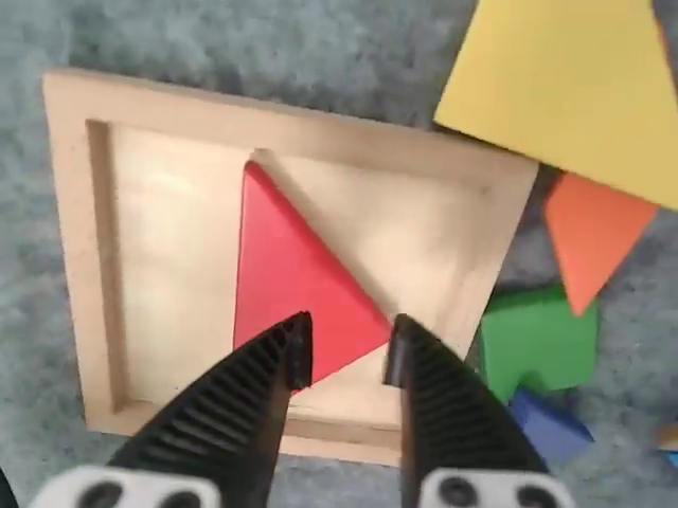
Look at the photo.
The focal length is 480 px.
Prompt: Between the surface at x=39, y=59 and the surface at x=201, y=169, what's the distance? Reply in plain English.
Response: The distance is about 0.048 metres.

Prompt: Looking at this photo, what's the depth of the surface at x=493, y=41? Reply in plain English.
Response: Close to 0.108 metres.

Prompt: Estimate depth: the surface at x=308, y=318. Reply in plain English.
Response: Estimated at 0.121 metres.

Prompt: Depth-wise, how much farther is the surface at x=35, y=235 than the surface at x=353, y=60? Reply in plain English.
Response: My estimate is 0.027 metres.

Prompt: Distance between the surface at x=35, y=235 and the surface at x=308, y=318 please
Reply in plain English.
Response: Close to 0.091 metres.

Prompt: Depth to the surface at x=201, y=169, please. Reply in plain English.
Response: The depth is 0.133 metres.

